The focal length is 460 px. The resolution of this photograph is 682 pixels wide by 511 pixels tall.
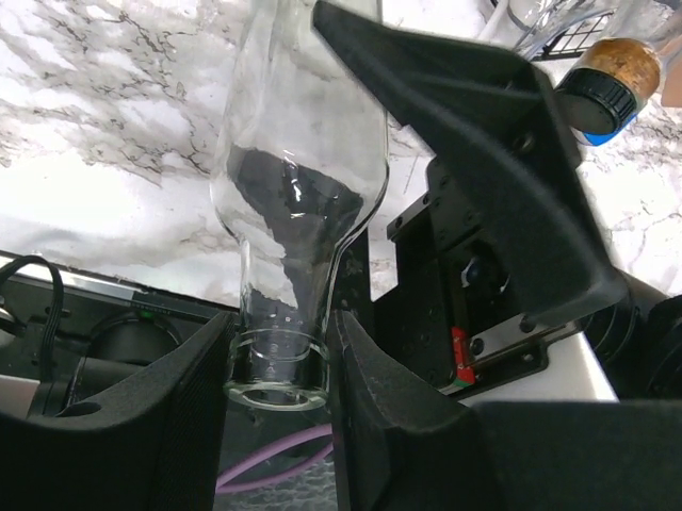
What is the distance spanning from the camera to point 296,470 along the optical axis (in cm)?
40.8

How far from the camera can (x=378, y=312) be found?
0.20 metres

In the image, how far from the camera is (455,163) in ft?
0.46

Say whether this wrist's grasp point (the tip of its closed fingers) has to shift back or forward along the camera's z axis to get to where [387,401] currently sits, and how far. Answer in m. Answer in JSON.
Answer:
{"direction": "back", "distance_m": 0.072}

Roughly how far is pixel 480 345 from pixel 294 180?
0.09m

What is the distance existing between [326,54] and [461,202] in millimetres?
77

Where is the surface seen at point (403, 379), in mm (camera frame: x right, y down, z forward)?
(12, 24, 89)

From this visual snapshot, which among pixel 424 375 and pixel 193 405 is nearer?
pixel 193 405

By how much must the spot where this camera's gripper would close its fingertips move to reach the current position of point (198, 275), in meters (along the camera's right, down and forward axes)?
(-0.082, -0.006, 0.174)

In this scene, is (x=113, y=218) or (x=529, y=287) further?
(x=113, y=218)

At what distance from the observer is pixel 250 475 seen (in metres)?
0.40

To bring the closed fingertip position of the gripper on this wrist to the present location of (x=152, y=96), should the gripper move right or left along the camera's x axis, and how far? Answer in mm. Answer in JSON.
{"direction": "left", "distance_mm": 95}

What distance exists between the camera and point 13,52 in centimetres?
24.0

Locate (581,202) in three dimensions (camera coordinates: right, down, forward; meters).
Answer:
(0.062, -0.014, 0.126)

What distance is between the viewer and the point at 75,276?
29.2 cm

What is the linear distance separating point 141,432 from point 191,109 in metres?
0.26

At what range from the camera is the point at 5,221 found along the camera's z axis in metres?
0.27

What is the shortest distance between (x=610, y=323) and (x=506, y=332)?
0.06 meters

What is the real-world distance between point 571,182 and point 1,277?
1.032ft

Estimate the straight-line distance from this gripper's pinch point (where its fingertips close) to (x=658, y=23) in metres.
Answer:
0.17

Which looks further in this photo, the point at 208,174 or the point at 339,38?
the point at 208,174

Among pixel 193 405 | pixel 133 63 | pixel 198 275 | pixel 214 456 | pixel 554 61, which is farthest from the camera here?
pixel 554 61

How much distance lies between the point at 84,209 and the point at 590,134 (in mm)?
277

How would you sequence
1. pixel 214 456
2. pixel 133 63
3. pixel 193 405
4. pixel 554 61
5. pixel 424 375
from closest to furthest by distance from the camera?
pixel 193 405
pixel 214 456
pixel 424 375
pixel 133 63
pixel 554 61

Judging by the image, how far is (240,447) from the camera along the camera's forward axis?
1.253 feet

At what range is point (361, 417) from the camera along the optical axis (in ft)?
0.26

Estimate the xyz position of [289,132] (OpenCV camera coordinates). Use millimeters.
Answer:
(-16, -37, 137)
